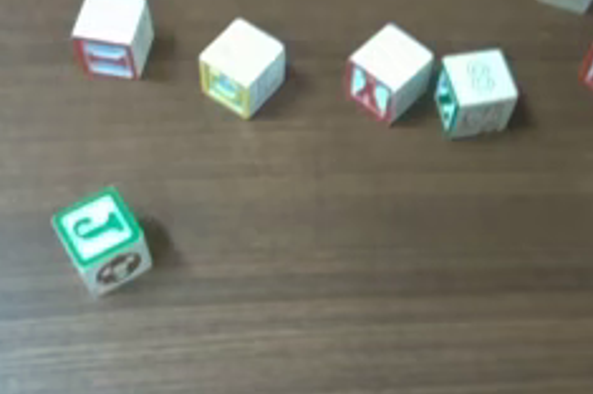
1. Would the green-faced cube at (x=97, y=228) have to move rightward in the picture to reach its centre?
yes
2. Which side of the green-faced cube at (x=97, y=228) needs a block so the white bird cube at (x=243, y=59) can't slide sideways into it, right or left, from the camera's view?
right
